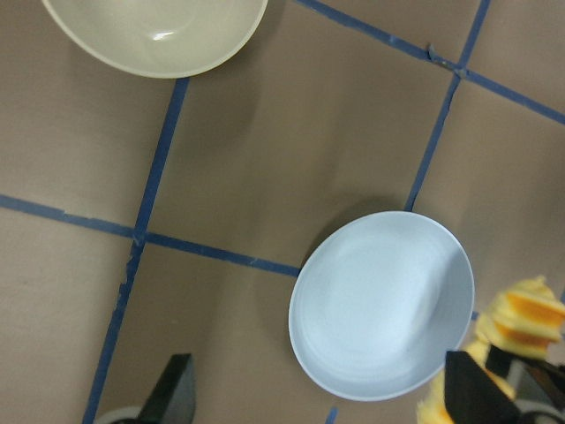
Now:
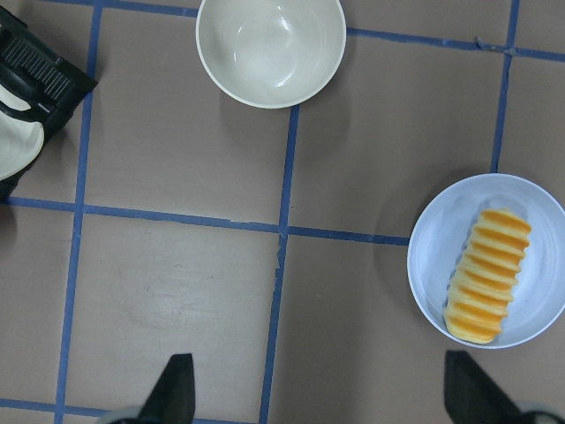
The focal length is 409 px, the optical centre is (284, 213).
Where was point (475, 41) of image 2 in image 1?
[426, 48]
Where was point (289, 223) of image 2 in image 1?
[149, 228]
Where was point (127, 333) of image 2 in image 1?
out of view
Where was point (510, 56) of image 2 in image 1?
[459, 77]
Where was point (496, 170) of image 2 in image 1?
[411, 207]
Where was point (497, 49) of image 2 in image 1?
[447, 65]
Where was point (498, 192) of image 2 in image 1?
[406, 233]
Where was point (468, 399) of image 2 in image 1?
on the gripper
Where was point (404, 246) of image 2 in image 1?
[292, 277]
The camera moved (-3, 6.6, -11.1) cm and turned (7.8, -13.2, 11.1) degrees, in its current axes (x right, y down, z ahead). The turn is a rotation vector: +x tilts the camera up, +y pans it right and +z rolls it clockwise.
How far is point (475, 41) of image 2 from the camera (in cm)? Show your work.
In image 1: (426, 48)
Lens distortion: small
Corrected for the turn = (426, 48) rotated by (-7.8, 13.2, -11.1) degrees = (499, 62)
Disparity in x = 499 - 475 = 24 px
Pixels from centre = 499 - 284 = 215 px
Depth = (focal length * move right - pixels from centre * move ahead) / disparity = (409 * (-3) - 215 * (-11.1)) / 24 = (-1227 - (-2386.5)) / 24 = 1159.5 / 24 = 48.3 cm
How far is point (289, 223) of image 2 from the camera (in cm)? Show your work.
In image 1: (149, 228)
Lens distortion: small
Corrected for the turn = (149, 228) rotated by (-7.8, 13.2, -11.1) degrees = (256, 298)
Disparity in y = 298 - 223 = 75 px
Pixels from centre = 298 - 213 = 85 px
Depth = (focal length * move down - pixels from centre * move ahead) / disparity = (409 * 6.6 - 85 * (-11.1)) / 75 = (2699.4 - (-943.5)) / 75 = 3642.9 / 75 = 48.6 cm
